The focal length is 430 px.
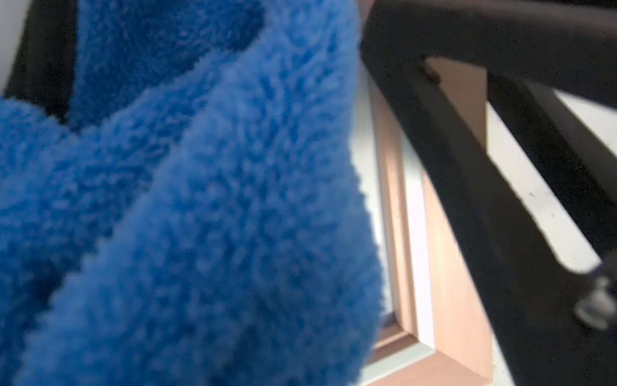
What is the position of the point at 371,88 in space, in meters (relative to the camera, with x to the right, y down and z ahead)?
(0.016, -0.027, 0.116)

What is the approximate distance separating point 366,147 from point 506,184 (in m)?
0.04

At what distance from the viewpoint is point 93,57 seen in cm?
7.6

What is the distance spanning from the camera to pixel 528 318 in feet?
0.27

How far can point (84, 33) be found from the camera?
2.91 inches

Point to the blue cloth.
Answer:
[129,189]

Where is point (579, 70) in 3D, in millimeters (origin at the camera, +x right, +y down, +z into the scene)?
(38, -17, 68)

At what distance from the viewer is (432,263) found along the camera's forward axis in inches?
5.30

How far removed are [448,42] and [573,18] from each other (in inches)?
0.78

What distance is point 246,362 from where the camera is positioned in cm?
6.1

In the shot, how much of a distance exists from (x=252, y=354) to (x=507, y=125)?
0.271 ft

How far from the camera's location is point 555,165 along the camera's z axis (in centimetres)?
10.9

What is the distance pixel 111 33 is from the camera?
75 millimetres

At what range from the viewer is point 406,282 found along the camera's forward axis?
138mm
